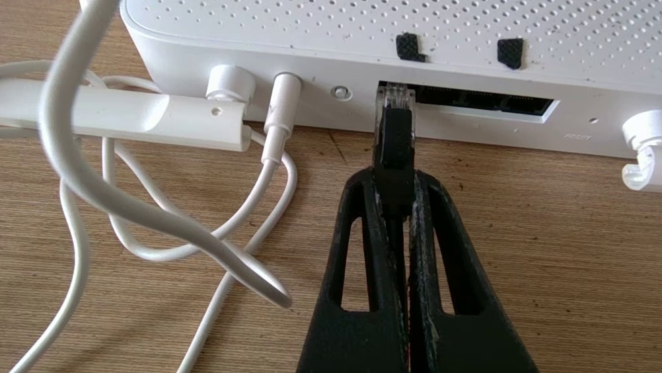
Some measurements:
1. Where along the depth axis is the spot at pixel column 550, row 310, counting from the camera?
I'd say 12.7 cm.
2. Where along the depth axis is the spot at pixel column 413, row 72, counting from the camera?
I'd say 12.9 cm.
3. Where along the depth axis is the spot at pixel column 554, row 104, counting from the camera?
I'd say 13.5 cm.
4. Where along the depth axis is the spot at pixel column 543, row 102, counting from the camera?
I'd say 13.8 cm.
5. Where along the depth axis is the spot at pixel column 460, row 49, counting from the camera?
I'd say 13.1 cm.
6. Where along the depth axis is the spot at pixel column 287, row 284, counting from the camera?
I'd say 13.1 cm.
